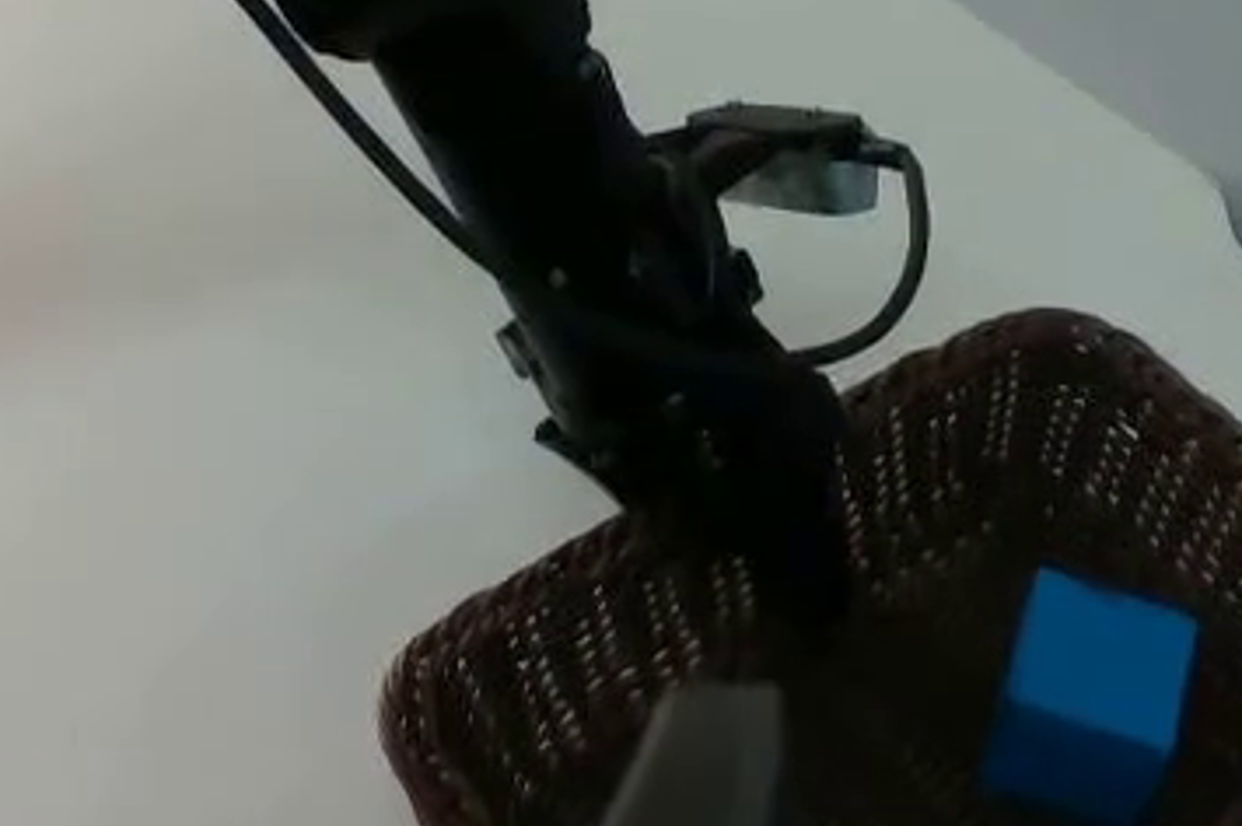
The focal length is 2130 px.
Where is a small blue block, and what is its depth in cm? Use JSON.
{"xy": [1082, 747], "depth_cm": 62.7}
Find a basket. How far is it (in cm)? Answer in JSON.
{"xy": [1033, 442], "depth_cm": 74.6}
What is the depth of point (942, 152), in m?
0.905
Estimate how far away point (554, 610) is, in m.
0.632
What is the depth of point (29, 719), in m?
0.659
